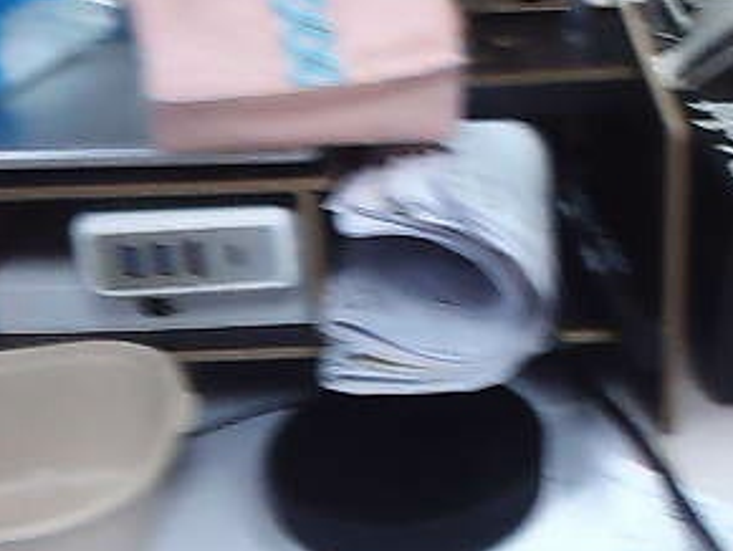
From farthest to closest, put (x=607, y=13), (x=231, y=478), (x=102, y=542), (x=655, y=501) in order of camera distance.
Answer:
(x=607, y=13) → (x=231, y=478) → (x=655, y=501) → (x=102, y=542)

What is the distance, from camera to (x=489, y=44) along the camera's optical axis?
514 millimetres

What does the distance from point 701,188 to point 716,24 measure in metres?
0.215

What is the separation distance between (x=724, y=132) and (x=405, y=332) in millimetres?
182

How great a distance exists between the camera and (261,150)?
1.290 ft

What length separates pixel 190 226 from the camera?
41.1 cm

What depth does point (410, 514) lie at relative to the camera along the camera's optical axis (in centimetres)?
36.9

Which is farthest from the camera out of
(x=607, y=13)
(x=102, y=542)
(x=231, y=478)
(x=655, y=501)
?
(x=607, y=13)

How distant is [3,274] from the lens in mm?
454

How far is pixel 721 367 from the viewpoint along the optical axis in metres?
0.424

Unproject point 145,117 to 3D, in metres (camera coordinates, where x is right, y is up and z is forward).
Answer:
(-0.081, 0.058, 0.437)

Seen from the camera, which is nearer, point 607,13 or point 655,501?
point 655,501

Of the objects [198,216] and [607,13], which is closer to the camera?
[198,216]

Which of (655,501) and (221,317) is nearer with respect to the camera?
(655,501)

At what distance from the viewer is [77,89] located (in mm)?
470

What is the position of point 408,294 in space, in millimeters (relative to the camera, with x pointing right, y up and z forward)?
(14, -7, 396)

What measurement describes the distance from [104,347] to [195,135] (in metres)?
0.091

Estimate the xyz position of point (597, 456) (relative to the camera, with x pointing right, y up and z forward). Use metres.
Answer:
(0.084, -0.066, 0.413)

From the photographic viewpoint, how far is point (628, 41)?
19.69 inches

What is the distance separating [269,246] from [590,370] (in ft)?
0.466

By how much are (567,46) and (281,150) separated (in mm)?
166

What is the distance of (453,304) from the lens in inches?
15.37

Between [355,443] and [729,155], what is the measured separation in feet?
0.618
